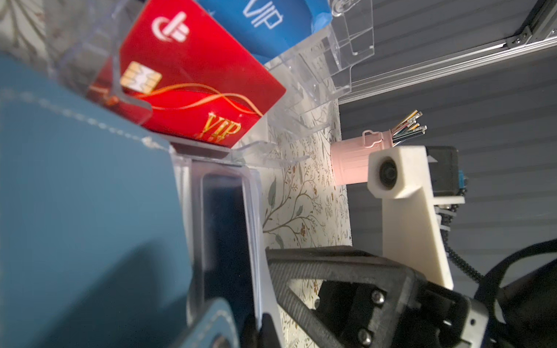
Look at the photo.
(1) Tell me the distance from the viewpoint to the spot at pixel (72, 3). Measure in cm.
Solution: 8.4 centimeters
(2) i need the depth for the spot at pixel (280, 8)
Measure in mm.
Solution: 109 millimeters
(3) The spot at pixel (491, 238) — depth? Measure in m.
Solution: 0.605 meters
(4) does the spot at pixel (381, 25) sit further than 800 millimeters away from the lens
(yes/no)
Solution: no
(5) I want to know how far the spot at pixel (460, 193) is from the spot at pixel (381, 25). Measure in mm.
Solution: 544 millimeters
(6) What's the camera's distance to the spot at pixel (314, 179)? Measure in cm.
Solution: 37.4 centimeters
